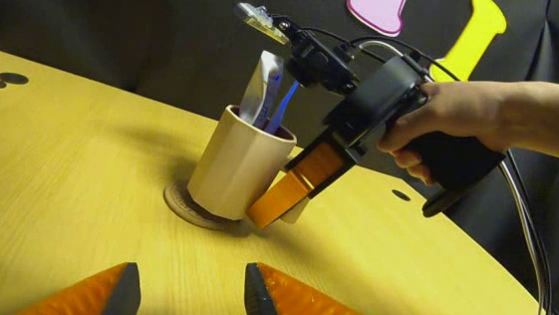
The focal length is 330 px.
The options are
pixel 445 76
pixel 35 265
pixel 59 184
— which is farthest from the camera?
pixel 445 76

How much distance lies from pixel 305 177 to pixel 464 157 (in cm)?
13.9

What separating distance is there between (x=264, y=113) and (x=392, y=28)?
1.525ft

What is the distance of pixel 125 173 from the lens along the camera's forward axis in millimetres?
304

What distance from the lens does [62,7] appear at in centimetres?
38.5

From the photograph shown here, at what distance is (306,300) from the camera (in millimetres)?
118

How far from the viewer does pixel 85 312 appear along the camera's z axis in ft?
0.286

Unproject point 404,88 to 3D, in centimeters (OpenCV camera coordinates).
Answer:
(9.7, -5.6, 22.6)

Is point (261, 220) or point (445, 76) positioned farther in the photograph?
point (445, 76)

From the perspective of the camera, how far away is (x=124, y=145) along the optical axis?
357 mm

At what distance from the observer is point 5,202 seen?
0.173m

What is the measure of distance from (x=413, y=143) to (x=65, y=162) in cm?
32.0

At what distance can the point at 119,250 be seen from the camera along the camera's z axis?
0.207m

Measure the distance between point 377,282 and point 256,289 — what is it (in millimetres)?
267

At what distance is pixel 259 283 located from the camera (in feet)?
0.432

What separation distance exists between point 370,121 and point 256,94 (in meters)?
0.107

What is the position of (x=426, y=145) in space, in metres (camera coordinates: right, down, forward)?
(0.124, -0.009, 0.246)

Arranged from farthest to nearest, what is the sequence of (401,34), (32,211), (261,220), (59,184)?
(401,34)
(261,220)
(59,184)
(32,211)

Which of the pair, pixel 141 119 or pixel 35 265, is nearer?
pixel 35 265

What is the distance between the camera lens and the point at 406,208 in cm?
66.8

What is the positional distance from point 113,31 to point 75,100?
16.3 cm

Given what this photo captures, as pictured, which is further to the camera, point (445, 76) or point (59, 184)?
point (445, 76)

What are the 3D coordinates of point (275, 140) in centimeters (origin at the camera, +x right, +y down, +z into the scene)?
(-0.3, -1.7, 27.7)
